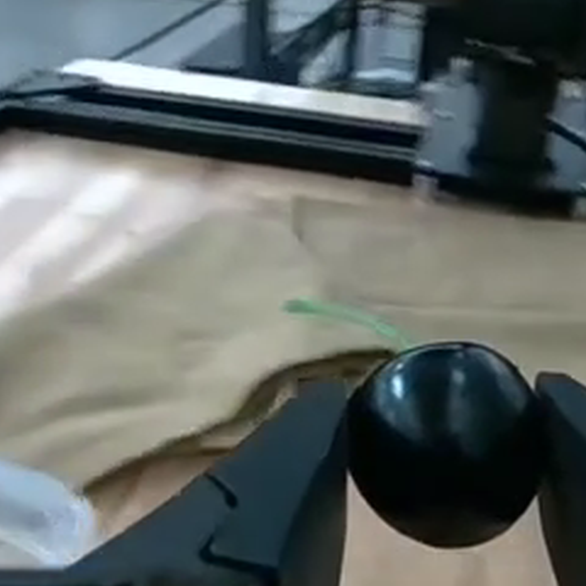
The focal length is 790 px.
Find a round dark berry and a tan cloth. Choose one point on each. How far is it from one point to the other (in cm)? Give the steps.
Round dark berry: at (440, 440), depth ≈ 9.3 cm
Tan cloth: at (426, 308), depth ≈ 41.1 cm
Difference across the image ≈ 1.7 cm
Depth difference = 41.1 - 9.3 = 31.8 cm
Straight-line distance = √(difference across the image² + depth difference²) = √(1.7² + 31.8²) = 31.8 cm
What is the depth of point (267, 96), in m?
0.69
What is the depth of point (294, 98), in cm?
69.5
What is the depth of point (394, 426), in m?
0.10
